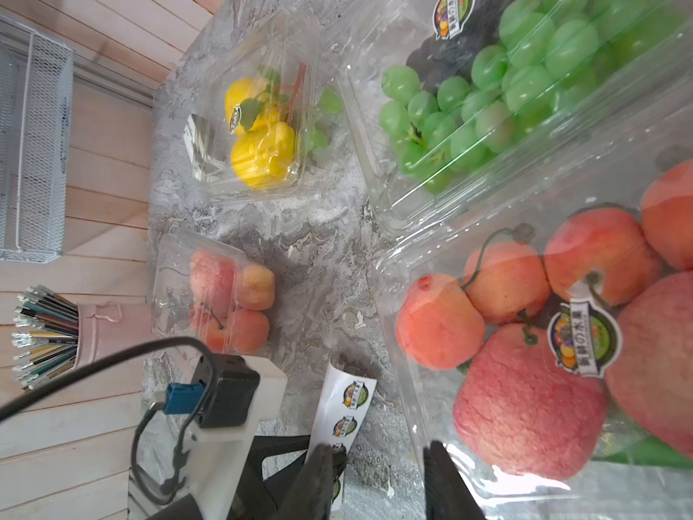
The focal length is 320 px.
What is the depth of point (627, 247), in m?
0.125
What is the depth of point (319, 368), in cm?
30.6
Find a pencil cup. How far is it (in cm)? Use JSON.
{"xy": [116, 324], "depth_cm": 49.4}
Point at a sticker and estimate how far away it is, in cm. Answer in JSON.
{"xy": [584, 330], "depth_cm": 10.9}
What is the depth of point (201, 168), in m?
0.450
